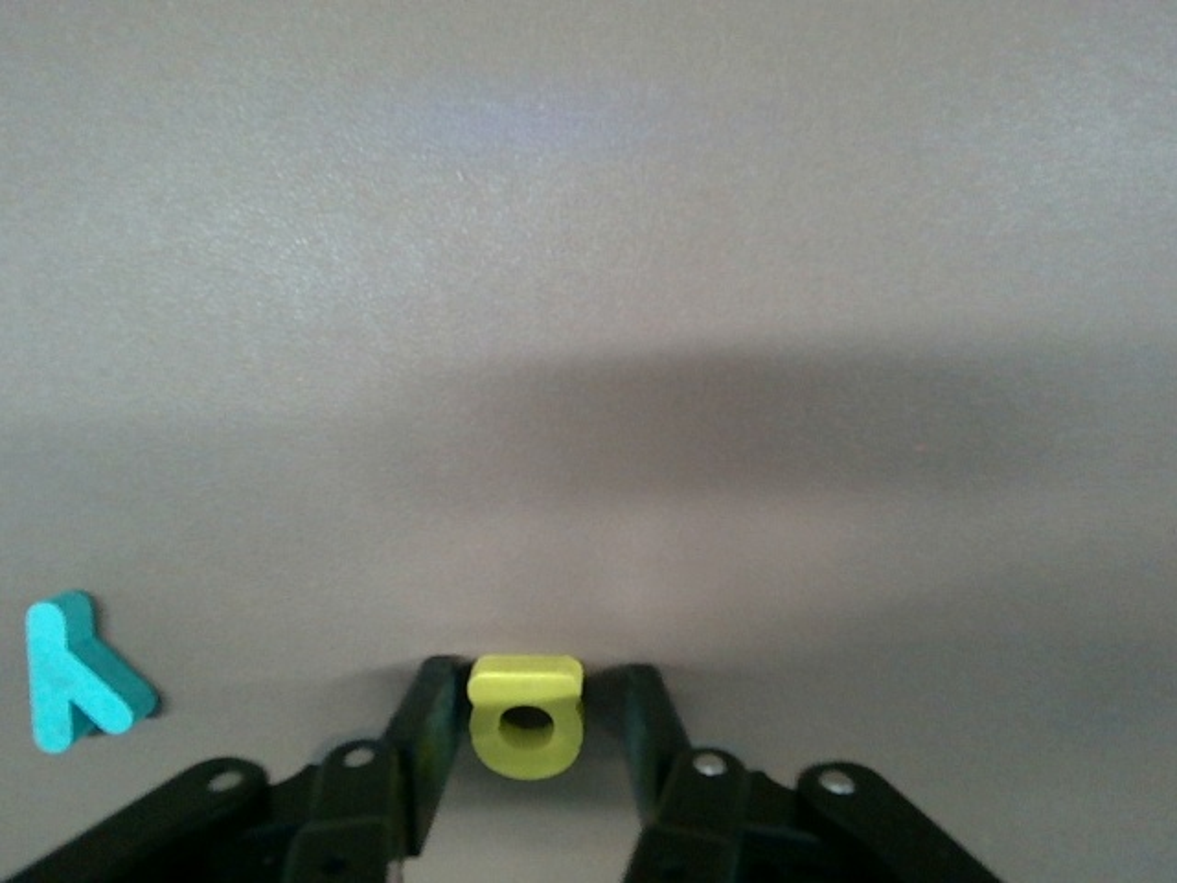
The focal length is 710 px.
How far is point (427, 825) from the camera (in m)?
0.13
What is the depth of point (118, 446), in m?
0.15
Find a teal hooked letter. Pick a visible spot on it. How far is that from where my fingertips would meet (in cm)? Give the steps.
Where the fingertips would meet: at (546, 703), depth ≈ 16.4 cm
Teal hooked letter: at (83, 688), depth ≈ 15.1 cm
Forward = object depth - fingertip depth = 15.1 - 16.4 = -1.3 cm
Right of the fingertips ≈ -9.9 cm
Down from the fingertips ≈ -0.7 cm
Total distance = sqrt(forward^2 + right^2 + down^2) = sqrt((-1.3)^2 + (-9.9)^2 + (-0.7)^2) = 10.0 cm
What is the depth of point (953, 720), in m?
0.15
